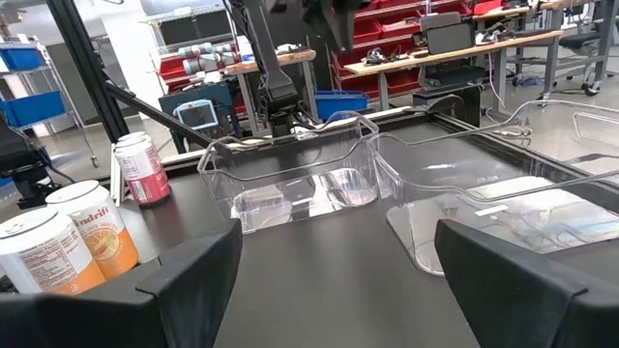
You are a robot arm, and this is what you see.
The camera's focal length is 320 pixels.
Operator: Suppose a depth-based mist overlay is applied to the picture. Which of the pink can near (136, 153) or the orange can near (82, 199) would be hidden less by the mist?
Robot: the orange can
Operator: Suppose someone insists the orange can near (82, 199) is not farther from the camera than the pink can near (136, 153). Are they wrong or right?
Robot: right
